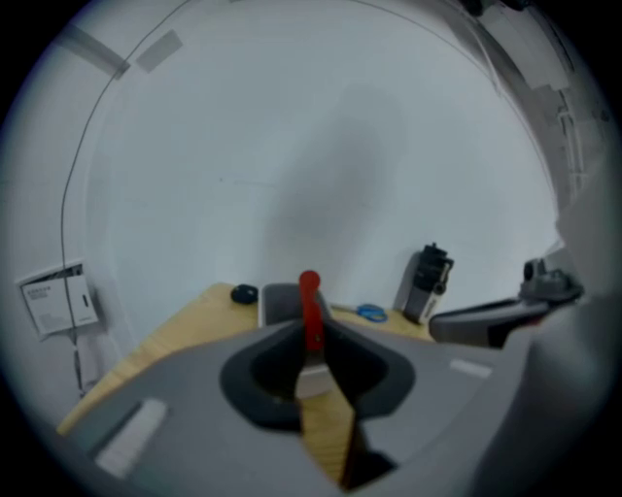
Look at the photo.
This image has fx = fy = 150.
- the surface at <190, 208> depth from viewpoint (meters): 0.29
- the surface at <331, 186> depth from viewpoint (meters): 0.30
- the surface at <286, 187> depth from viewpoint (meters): 0.29
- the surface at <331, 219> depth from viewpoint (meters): 0.31
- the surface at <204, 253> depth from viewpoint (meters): 0.31
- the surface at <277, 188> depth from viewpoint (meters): 0.29
